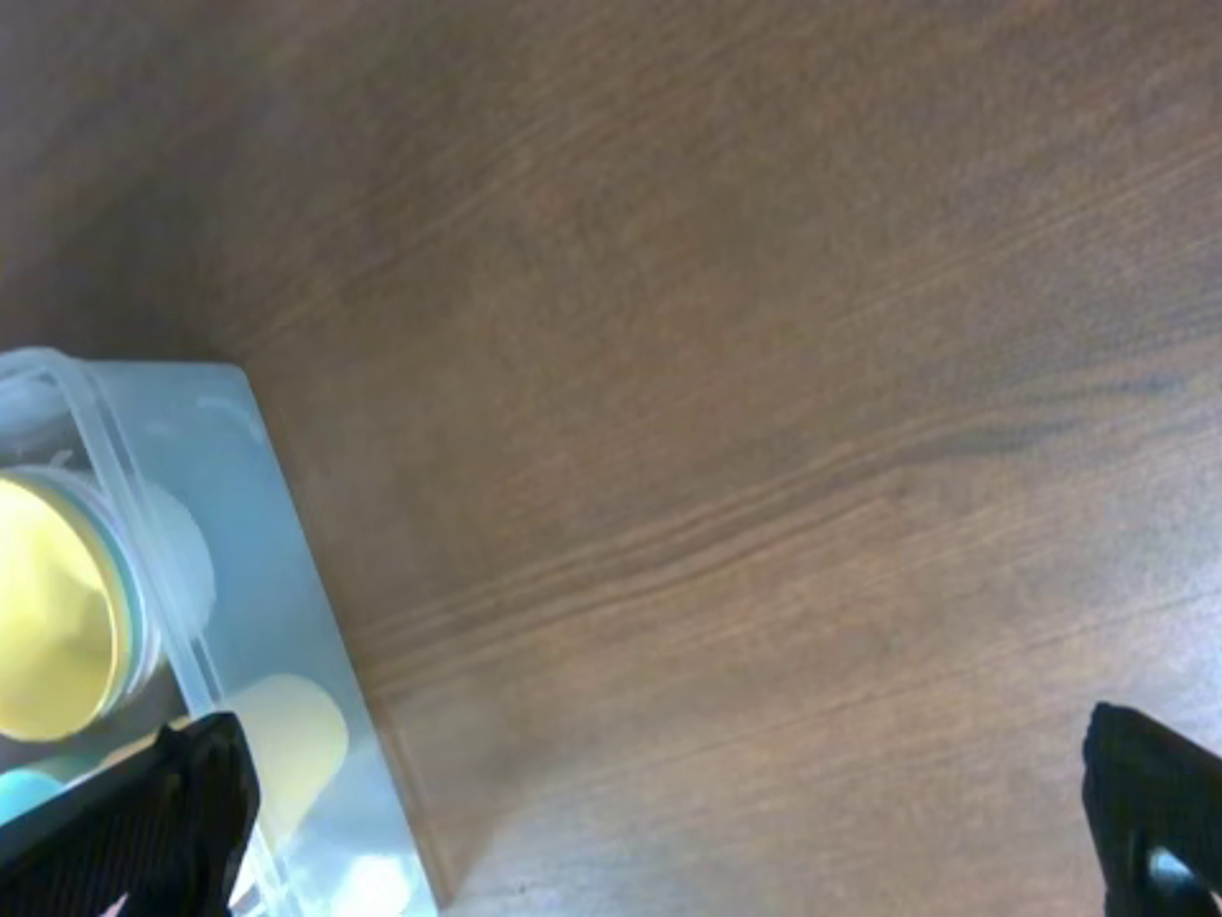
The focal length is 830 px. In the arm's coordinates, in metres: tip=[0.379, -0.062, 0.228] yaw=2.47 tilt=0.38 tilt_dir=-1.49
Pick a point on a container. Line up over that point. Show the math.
Container: at (138, 431)
Where the gripper would land: (814, 458)
Offset right in the image ≈ -0.244 m
Offset up in the image ≈ 0.010 m
Image right, in the arm's axes = (cos(yaw), sin(yaw)) = (cos(2.47), sin(2.47)) = (-0.783, 0.622)
Image up, in the arm's axes = (-sin(yaw), cos(yaw)) = (-0.622, -0.783)
Move = offset right · image right + offset up · image up = -0.244 · (-0.783, 0.622) + 0.010 · (-0.622, -0.783) = (0.185, -0.160) m
Target = tip + move = (0.379, -0.062) + (0.185, -0.160) = (0.564, -0.222) m
Distance to move = √(0.185² + (-0.160)²) = 0.245 m
Already lined up (within 0.02 m)? 0.245 ≥ 0.02, so no
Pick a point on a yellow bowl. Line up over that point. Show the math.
Yellow bowl: at (14, 587)
Where the gripper would land: (814, 458)
Offset right in the image ≈ -0.335 m
Offset up in the image ≈ -0.063 m
Image right, in the arm's axes = (cos(yaw), sin(yaw)) = (cos(2.47), sin(2.47)) = (-0.783, 0.622)
Image up, in the arm's axes = (-sin(yaw), cos(yaw)) = (-0.622, -0.783)
Move = offset right · image right + offset up · image up = -0.335 · (-0.783, 0.622) + (-0.063) · (-0.622, -0.783) = (0.301, -0.159) m
Target = tip + move = (0.379, -0.062) + (0.301, -0.159) = (0.680, -0.221) m
Distance to move = √(0.301² + (-0.159)²) = 0.340 m
Already lined up (within 0.02 m)? 0.340 ≥ 0.02, so no
